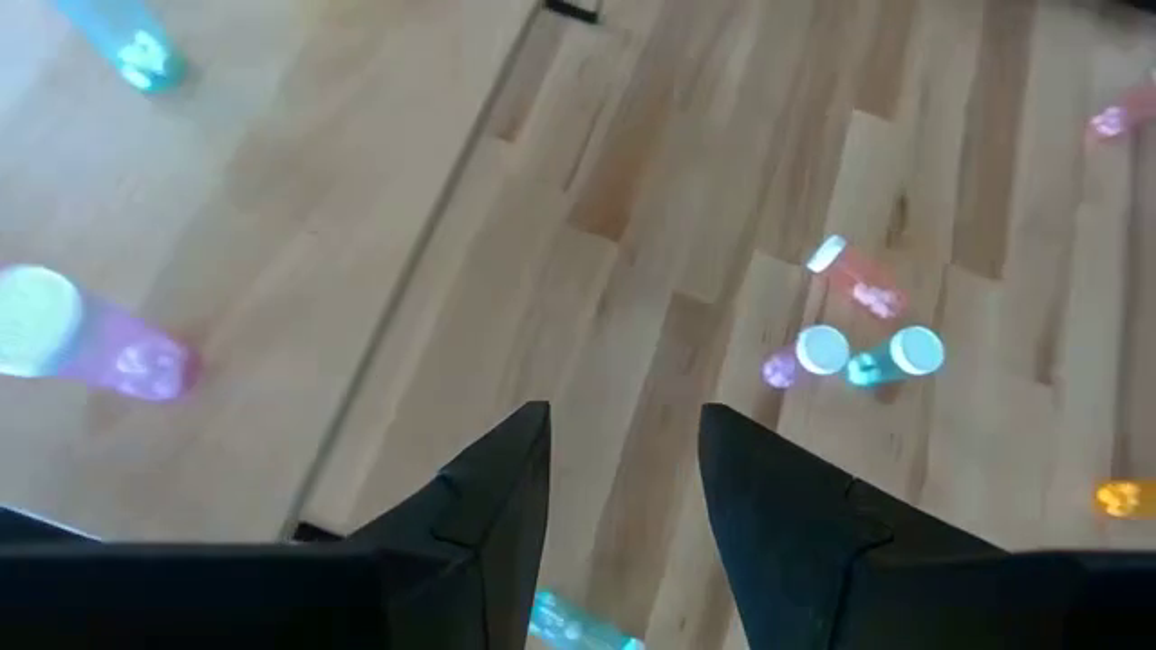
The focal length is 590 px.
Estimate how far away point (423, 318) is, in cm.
36.3
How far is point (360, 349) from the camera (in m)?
0.21
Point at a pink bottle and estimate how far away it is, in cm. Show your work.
Pixel: (857, 277)
Opposite edges: (819, 249), (901, 311)
Apparent size = √((901 - 819)² + (311 - 249)²) = 103 px
Physical size ≈ 7.2 cm
Depth = focal length · physical size / apparent size = 590 · 7.2 / 103 = 41.2 cm
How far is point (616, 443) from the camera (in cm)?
35.5
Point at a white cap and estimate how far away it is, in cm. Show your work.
Pixel: (820, 345)
Opposite edges: (795, 350), (849, 350)
Apparent size = 849 - 795 = 54 px
Physical size ≈ 2.9 cm
Depth = focal length · physical size / apparent size = 590 · 2.9 / 54 = 31.7 cm
